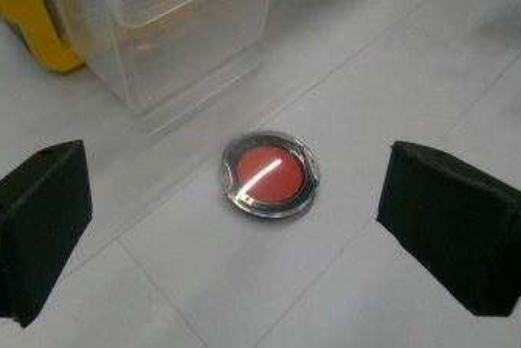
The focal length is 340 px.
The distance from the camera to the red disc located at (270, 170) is 21 cm.
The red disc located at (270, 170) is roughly 4 cm across.
